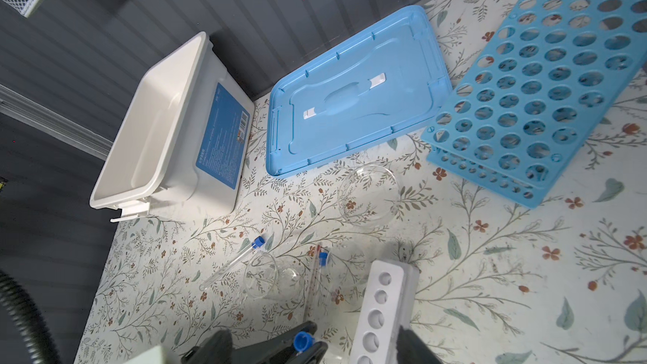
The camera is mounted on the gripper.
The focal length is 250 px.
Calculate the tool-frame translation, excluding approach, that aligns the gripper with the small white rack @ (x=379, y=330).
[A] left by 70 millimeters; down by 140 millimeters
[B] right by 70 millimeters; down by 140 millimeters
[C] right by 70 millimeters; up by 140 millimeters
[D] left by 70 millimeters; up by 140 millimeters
[B] right by 70 millimeters; down by 140 millimeters
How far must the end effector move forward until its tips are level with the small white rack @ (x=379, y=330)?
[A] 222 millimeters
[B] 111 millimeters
[B] 111 millimeters
